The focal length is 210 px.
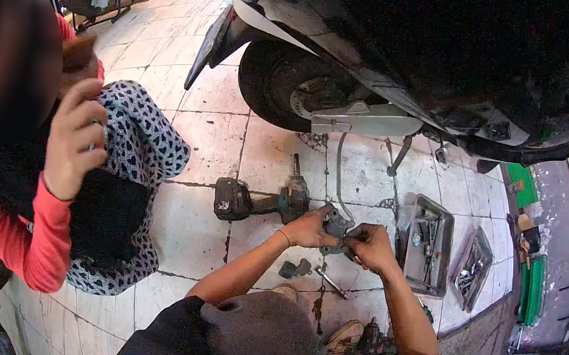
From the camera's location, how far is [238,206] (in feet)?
1.907

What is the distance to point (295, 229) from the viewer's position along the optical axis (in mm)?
418

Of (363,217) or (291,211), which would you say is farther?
(363,217)

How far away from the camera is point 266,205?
612 millimetres

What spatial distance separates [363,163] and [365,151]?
0.205ft

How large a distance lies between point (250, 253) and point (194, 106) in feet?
2.127

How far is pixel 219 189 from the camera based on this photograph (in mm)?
592

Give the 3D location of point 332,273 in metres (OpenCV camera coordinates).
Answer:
(0.153, 0.305, 0.620)

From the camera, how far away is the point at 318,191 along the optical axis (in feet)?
2.341

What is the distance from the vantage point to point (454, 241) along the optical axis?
2.297 ft

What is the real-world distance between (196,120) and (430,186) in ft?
3.414

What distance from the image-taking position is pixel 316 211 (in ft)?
1.506

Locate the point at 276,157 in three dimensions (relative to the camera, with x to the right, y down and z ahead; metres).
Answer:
(-0.027, -0.068, 0.738)

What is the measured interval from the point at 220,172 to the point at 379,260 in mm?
537

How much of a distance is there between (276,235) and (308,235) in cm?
6.8

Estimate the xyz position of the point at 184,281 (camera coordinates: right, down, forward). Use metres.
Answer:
(-0.300, 0.312, 0.533)

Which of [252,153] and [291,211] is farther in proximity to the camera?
[252,153]

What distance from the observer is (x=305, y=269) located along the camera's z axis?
60.9cm

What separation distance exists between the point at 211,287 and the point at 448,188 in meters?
1.089

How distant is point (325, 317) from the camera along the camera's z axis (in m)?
0.550
